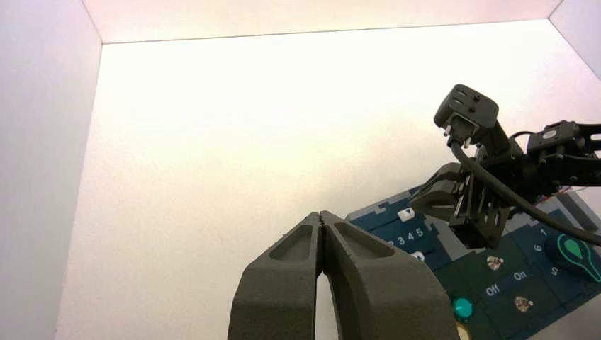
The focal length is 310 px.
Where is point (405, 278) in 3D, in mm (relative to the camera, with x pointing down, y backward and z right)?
(27, -76, 26)

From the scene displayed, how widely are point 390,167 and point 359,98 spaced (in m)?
0.164

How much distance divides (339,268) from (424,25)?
815mm

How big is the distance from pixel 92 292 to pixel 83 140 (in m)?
0.254

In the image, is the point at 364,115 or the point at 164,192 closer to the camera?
the point at 164,192

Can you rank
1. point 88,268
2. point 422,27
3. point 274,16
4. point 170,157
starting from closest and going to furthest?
point 88,268, point 170,157, point 274,16, point 422,27

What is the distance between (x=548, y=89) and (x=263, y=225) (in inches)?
27.57

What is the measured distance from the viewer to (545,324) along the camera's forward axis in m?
0.363

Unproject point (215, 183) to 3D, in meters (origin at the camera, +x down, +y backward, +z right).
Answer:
(0.021, -0.508, -0.139)

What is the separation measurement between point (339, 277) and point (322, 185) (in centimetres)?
41.0

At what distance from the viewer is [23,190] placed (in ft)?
1.231

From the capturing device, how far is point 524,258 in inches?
15.72

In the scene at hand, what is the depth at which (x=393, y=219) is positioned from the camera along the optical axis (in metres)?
0.411

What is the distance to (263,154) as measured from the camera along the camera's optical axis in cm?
54.1

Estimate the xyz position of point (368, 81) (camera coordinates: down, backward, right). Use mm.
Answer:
(-190, -647, 146)

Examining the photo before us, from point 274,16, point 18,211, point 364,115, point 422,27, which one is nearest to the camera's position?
point 18,211

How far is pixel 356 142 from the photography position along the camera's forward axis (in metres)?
0.570

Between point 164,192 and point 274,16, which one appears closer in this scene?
point 164,192

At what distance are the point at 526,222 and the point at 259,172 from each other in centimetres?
40.4

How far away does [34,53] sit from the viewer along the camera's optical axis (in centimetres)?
42.7

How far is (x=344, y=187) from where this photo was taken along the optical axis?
0.524m

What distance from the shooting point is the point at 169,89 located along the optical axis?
0.592 metres
